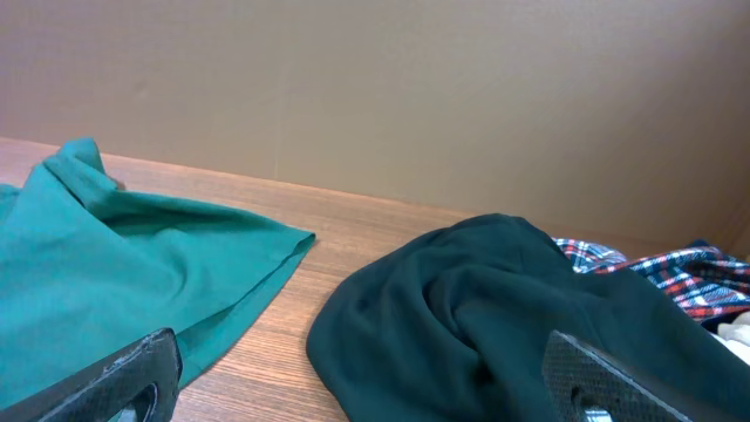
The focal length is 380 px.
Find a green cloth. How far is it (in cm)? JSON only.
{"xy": [129, 263], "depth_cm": 37.3}
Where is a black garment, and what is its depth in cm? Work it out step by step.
Pixel: (434, 326)
Endpoints: (316, 318), (689, 318)
Span in the image = 689 - 316 = 373 px
True span ≈ 26.9 cm
Distance from the camera = focal length * true span / span in the image = 380 * 26.9 / 373 = 27.4 cm
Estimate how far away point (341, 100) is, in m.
0.572
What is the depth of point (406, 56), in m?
0.532
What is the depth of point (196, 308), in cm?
34.4
